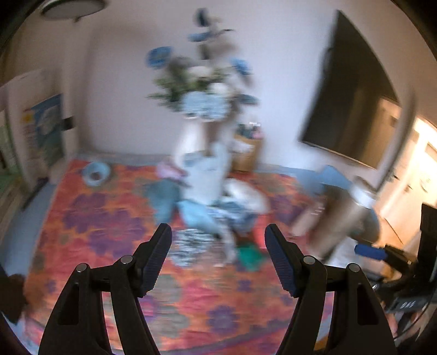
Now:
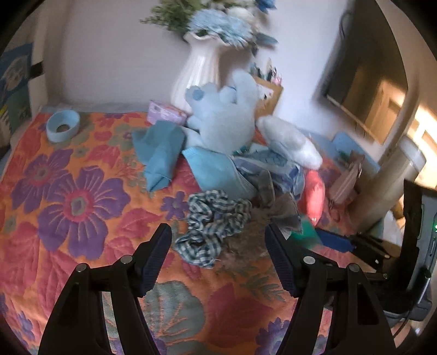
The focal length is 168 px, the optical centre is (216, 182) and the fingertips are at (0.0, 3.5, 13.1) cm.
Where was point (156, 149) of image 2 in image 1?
[162, 199]
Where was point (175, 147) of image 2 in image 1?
[173, 200]
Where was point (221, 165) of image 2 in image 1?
[202, 213]
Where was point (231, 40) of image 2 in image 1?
[213, 117]
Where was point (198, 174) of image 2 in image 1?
[188, 218]
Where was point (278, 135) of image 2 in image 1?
[235, 194]
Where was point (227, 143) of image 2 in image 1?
[206, 198]
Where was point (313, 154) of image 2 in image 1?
[259, 205]
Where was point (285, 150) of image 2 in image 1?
[241, 204]
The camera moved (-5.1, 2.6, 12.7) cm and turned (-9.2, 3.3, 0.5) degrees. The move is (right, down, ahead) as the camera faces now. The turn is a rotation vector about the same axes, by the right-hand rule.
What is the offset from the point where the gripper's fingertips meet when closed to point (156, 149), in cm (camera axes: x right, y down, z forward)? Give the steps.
Same point in image 1: (162, 199)
Lens distortion: too large to triangulate
Depth ≈ 18.4 cm
Right of the camera ≈ -7.0 cm
Down from the camera ≈ -3.8 cm
From the fingertips = (right, down, depth) - fingertips = (-7.0, -3.8, 18.4) - (0.0, 3.5, 13.1) = (-7.0, -7.3, 5.3) cm
Between the fingers? no
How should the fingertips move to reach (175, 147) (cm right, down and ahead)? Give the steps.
Same point in image 1: (173, 200)
Lens distortion: too large to triangulate
Depth ≈ 19.5 cm
Right of the camera ≈ -5.0 cm
Down from the camera ≈ -4.2 cm
From the fingertips = (right, down, depth) - fingertips = (-5.0, -4.2, 19.5) - (0.0, 3.5, 13.1) = (-5.0, -7.7, 6.4) cm
Between the fingers? no
